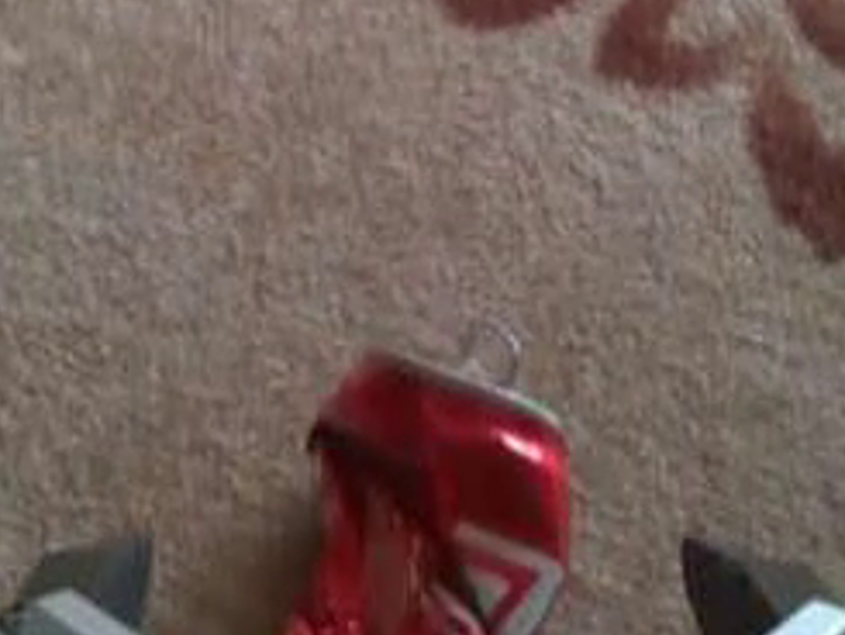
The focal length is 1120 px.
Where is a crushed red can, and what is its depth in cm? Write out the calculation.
Pixel: (439, 522)
Opposite edges: (322, 492), (568, 548)
Size in the image = √((568 - 322)² + (548 - 492)²) = 252 px
True size ≈ 5.6 cm
Distance from the camera = focal length × true size / size in the image = 1120 × 5.6 / 252 = 24.9 cm
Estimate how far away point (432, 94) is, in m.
0.36
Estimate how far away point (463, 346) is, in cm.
30.9
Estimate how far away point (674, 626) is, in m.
0.27
